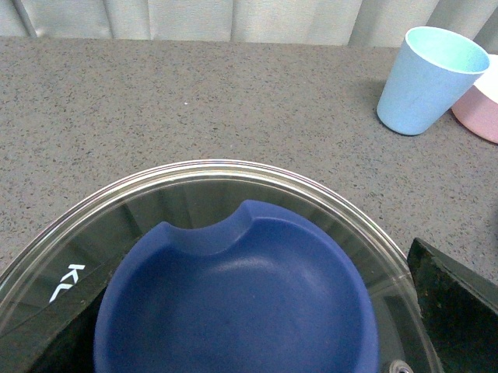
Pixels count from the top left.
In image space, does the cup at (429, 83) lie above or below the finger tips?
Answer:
above
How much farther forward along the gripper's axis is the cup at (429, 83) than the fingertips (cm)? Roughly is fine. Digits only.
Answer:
20
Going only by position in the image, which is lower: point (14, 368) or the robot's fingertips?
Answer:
point (14, 368)
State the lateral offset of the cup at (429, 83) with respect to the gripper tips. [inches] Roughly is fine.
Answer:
right by 6
